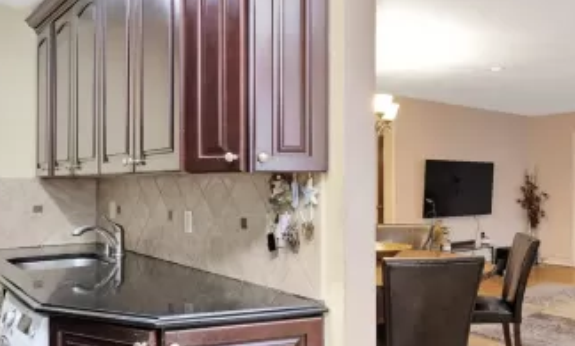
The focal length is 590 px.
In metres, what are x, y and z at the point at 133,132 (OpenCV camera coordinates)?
(-0.57, -0.16, 2.47)

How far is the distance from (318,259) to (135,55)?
3.59 ft

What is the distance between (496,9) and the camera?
135 inches

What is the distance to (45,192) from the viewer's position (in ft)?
13.3

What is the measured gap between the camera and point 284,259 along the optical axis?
2.23 metres

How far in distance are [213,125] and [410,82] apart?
4344mm

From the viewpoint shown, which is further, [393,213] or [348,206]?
[393,213]

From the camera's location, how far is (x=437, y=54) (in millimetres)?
4650

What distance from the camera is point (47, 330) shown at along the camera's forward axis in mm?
2204

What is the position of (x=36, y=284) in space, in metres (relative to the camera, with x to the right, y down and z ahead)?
(-0.97, 0.45, 2.62)

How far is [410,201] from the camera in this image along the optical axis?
702 centimetres

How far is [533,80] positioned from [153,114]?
177 inches

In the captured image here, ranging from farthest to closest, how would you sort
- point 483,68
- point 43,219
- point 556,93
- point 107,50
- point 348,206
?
point 556,93
point 483,68
point 43,219
point 107,50
point 348,206

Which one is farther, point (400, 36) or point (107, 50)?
point (400, 36)

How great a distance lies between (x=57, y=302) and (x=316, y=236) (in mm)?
916

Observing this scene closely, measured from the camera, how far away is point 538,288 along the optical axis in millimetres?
6344

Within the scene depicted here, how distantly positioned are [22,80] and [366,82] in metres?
2.72

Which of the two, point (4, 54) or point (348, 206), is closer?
point (348, 206)

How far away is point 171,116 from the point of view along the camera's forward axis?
2.17 meters

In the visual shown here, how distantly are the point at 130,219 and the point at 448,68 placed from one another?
3.01 m

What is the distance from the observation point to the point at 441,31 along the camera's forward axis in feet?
13.1

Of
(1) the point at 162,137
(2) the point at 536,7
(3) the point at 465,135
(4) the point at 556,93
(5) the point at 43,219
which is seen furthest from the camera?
(3) the point at 465,135

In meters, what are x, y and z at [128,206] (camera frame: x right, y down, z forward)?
(-0.91, 0.20, 3.81)
